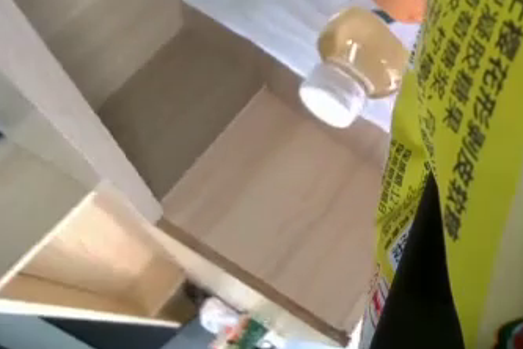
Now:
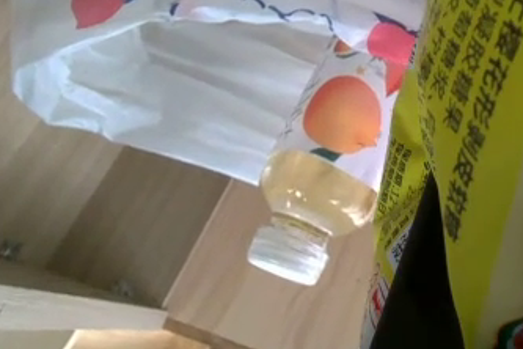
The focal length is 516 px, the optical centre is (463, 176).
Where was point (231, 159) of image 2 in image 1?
[281, 44]
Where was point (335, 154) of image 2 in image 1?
[391, 19]
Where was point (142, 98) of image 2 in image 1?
out of view
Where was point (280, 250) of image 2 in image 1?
[332, 85]
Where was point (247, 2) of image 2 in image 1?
out of view
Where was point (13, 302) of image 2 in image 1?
[78, 111]
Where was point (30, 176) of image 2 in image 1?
[72, 50]
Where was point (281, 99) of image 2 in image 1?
[332, 2]
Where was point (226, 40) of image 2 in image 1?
out of view
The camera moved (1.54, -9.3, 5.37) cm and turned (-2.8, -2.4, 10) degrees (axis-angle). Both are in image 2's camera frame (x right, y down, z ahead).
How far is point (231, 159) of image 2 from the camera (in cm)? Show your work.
Match in image 1: (281, 44)
Lens distortion: small
Without the rotation = (281, 44) rotated by (2.8, 2.4, -10) degrees = (281, 51)
Disparity in y = 51 - 159 = -108 px
Pixels from centre = 51 - 176 = -125 px
Depth = (focal length × move down - pixels from centre × move ahead) / disparity = (516 × (-9.3) - (-125) × 5.37) / (-108) = (-4798.8 - (-671.25)) / (-108) = -4127.55 / (-108) = 38.2 cm
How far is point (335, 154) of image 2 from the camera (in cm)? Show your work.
Match in image 1: (391, 19)
Lens distortion: small
Without the rotation = (391, 19) rotated by (2.8, 2.4, -10) degrees = (383, 5)
Disparity in y = 5 - 154 = -149 px
Pixels from centre = 5 - 176 = -171 px
Depth = (focal length × move down - pixels from centre × move ahead) / disparity = (516 × (-9.3) - (-171) × 5.37) / (-149) = (-4798.8 - (-918.27)) / (-149) = -3880.53 / (-149) = 26.0 cm
